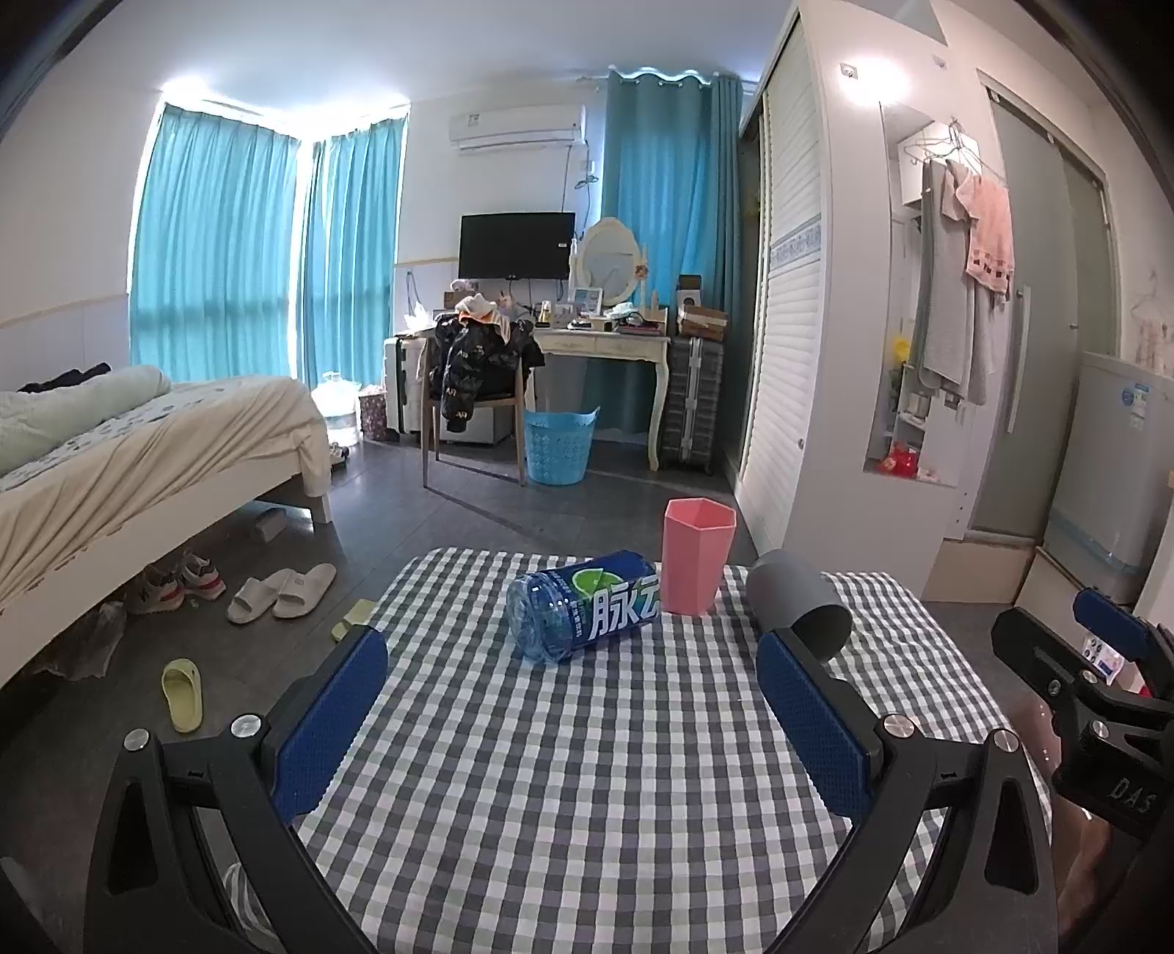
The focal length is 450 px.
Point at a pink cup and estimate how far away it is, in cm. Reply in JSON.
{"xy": [695, 548], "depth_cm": 37.0}
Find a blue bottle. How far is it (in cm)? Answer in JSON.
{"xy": [556, 610], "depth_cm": 31.3}
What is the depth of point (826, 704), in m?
0.072
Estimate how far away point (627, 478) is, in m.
2.252
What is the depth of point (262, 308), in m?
2.562
